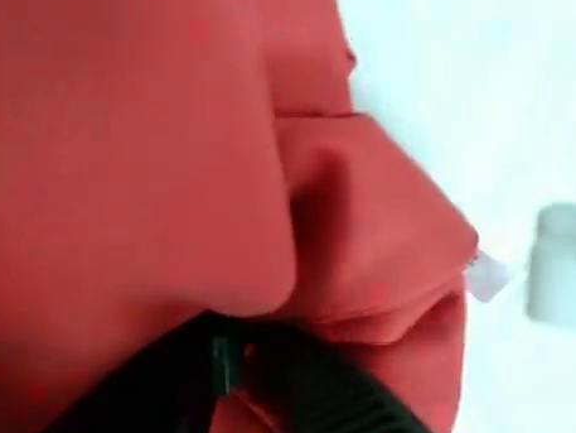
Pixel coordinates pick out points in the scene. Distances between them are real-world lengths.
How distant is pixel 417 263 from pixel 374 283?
0.01 m

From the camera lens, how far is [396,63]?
0.12 m

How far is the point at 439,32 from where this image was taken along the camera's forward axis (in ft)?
0.39

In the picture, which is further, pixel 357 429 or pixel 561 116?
pixel 561 116

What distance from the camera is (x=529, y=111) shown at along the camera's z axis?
12.4 centimetres

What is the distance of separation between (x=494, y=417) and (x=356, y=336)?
2.28 inches

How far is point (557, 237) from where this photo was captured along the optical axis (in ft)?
0.44

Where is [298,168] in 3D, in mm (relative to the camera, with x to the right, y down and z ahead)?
(2, -9, 113)

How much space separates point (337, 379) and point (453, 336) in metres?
0.04

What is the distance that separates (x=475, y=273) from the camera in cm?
13.6

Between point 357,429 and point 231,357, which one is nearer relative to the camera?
point 357,429

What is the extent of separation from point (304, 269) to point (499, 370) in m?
0.07

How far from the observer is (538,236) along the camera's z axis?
5.23 inches

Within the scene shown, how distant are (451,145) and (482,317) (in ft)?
0.14

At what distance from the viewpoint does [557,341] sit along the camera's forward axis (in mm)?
142

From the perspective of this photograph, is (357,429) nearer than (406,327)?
Yes

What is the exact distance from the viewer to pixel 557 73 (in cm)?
12.2

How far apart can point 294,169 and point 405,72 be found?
0.03 m

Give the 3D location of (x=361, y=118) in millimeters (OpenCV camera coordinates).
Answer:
(15, -20, 118)

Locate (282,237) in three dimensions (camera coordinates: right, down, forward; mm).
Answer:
(-1, 4, 112)

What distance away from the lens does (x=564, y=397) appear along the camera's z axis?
0.15m
